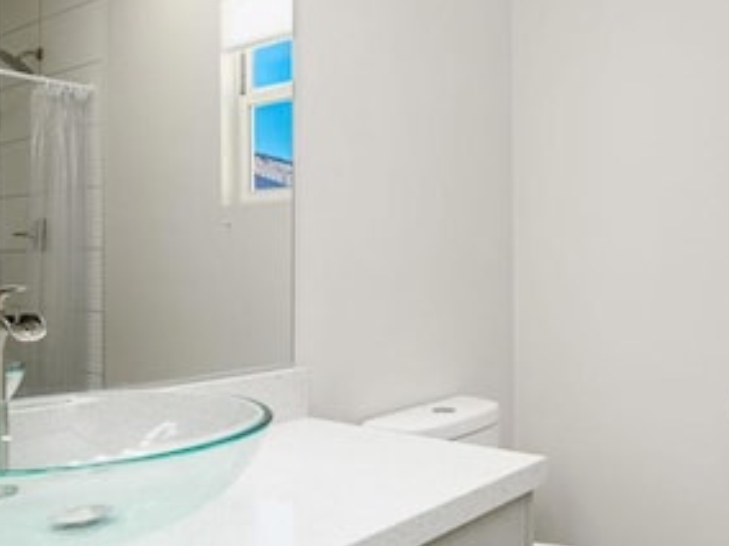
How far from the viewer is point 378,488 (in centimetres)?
111

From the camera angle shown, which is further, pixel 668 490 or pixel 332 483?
pixel 668 490

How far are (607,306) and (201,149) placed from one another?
3.60ft

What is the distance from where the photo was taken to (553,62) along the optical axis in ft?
7.02

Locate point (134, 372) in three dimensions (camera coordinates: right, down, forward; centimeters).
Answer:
(-38, 17, 145)

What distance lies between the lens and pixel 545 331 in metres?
2.18

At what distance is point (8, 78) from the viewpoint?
1297mm

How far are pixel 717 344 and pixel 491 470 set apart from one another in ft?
3.02

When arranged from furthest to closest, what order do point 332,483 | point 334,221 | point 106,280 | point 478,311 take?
point 478,311
point 334,221
point 106,280
point 332,483

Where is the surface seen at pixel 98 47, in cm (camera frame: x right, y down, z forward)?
(-42, -37, 141)

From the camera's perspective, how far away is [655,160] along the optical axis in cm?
192

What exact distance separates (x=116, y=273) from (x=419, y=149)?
793 mm

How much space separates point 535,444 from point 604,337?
0.40m

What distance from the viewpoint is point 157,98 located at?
1.48 metres

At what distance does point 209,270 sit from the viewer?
5.06 ft

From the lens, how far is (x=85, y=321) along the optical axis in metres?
1.40

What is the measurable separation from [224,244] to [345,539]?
2.55 ft

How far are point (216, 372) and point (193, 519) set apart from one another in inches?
21.3

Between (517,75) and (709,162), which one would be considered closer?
(709,162)

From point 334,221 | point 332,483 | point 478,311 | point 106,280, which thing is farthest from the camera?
point 478,311

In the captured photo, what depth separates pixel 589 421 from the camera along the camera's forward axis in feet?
6.83

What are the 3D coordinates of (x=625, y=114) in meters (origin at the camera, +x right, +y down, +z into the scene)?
(0.67, -0.41, 1.98)

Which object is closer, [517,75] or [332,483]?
[332,483]
